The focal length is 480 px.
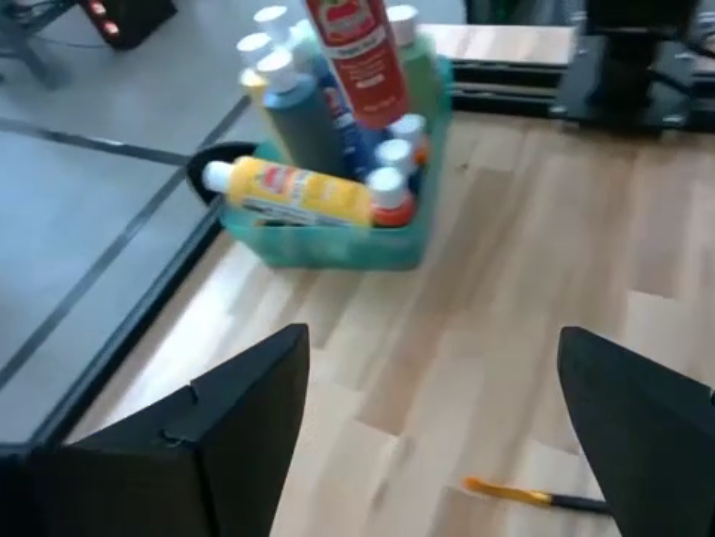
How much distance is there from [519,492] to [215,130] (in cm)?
226.0

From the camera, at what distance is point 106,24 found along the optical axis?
9.765 ft

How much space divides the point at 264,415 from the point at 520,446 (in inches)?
11.72

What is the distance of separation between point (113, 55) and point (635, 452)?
367.4cm

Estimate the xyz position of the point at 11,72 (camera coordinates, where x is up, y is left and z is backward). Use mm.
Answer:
(1276, 2250, -3295)

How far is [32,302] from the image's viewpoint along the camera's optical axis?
1871 millimetres

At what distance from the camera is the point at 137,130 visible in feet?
8.08

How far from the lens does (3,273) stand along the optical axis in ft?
6.64

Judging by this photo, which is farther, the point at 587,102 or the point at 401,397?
the point at 587,102

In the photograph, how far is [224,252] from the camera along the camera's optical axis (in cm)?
52.3

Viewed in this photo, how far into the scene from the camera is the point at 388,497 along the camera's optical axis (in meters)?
0.33

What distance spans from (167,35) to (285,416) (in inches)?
140.86

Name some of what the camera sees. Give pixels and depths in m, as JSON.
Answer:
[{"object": "orange-tipped brush", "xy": [531, 497], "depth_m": 0.306}]

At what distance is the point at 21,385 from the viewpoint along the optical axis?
5.369ft

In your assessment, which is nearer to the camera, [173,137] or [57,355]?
[57,355]

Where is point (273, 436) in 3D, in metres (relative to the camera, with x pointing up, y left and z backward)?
(-0.029, 0.015, -0.086)

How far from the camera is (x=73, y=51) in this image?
10.795 ft

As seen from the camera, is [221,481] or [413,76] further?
[413,76]
